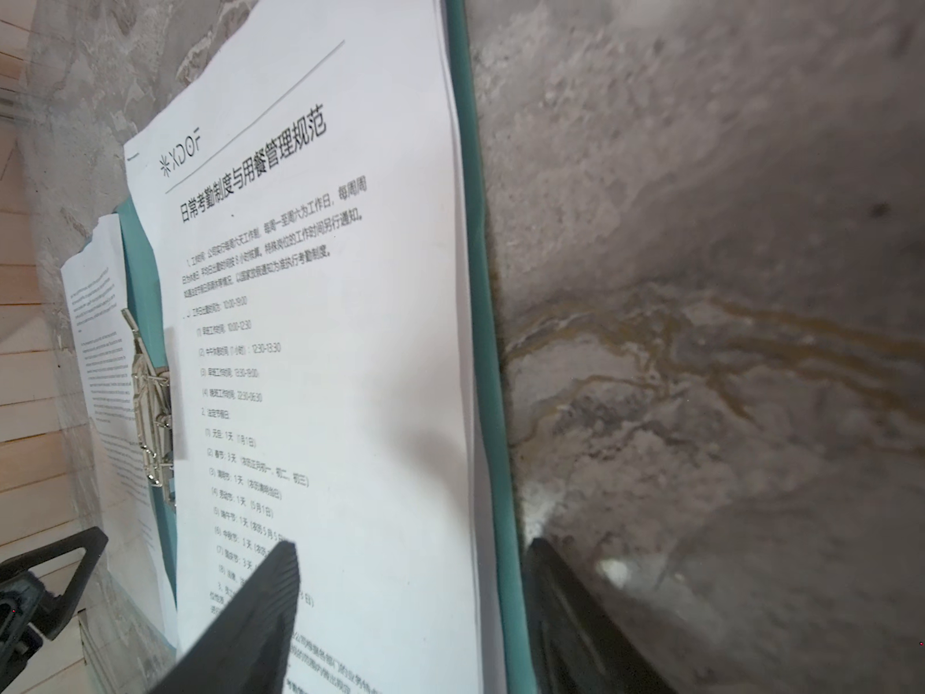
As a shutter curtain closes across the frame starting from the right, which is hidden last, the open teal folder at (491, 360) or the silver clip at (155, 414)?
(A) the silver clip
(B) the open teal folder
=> A
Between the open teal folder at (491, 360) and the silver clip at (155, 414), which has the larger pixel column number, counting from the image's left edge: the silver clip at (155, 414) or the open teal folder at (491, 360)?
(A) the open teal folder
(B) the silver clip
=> A
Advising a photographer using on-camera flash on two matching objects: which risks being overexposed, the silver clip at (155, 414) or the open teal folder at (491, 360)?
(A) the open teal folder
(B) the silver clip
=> A
